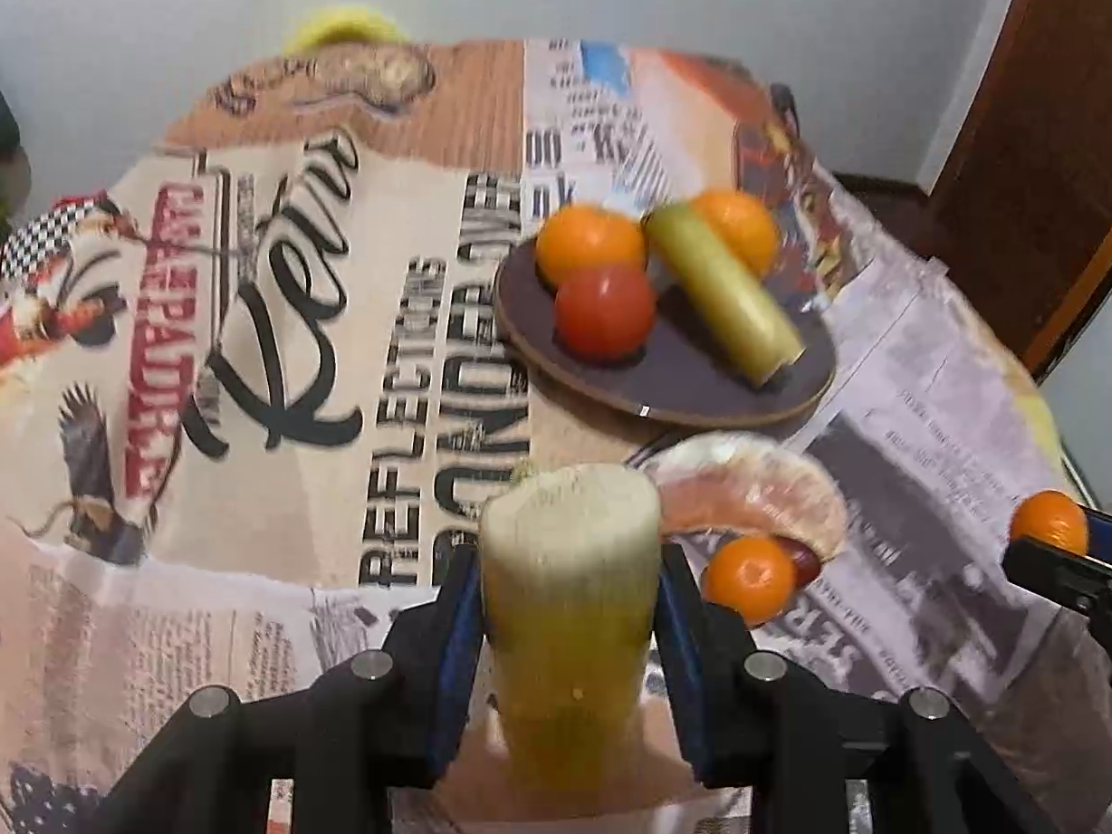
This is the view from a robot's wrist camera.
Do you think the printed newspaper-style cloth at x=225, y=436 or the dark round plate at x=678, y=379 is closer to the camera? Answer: The printed newspaper-style cloth.
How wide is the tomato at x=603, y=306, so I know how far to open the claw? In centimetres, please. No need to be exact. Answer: 5 centimetres.
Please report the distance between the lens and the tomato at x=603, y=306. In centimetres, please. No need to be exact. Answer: 25 centimetres.
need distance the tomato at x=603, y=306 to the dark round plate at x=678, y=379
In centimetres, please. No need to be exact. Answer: 6 centimetres.
